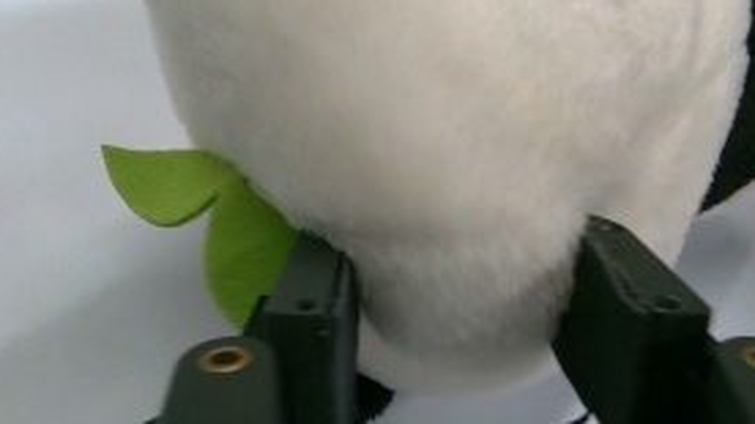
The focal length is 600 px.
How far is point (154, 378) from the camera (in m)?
0.136
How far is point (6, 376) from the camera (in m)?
0.125
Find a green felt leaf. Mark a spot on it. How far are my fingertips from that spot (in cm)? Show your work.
Where the fingertips would meet: pixel (458, 269), depth ≈ 11.4 cm
Green felt leaf: pixel (168, 181), depth ≈ 9.5 cm
Ahead = object depth - fingertip depth = 9.5 - 11.4 = -1.9 cm
Right of the fingertips ≈ -4.8 cm
Down from the fingertips ≈ -1.5 cm
Distance = √(ahead² + right² + down²) = √((-1.9)² + (-4.8)² + (-1.5)²) = 5.4 cm
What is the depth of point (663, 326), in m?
0.069
